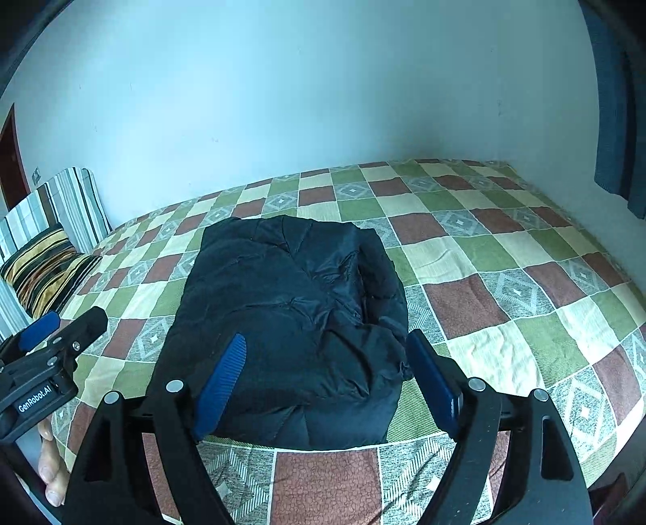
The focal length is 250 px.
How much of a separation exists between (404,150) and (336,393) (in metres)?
0.852

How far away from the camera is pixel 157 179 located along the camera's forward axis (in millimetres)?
834

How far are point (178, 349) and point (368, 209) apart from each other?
476mm

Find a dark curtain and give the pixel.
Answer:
(618, 121)

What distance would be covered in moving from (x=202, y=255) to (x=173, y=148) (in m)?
0.738

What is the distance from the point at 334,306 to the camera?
0.811 ft

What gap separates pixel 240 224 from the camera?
387mm

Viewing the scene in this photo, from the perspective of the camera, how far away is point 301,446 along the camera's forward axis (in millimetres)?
185

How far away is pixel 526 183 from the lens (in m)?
0.581

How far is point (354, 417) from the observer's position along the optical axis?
17.8 cm

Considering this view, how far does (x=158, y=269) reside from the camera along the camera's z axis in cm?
52.1

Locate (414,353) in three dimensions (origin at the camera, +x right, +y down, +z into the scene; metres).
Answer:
(0.040, 0.037, 0.102)

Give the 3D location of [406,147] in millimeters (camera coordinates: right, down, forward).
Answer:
(293, -444, 776)

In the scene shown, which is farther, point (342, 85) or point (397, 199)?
point (342, 85)

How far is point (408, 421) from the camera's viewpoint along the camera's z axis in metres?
0.203

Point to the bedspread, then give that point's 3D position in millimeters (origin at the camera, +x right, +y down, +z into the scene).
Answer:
(505, 263), at (311, -15, 346)

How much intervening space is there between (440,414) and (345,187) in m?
0.656
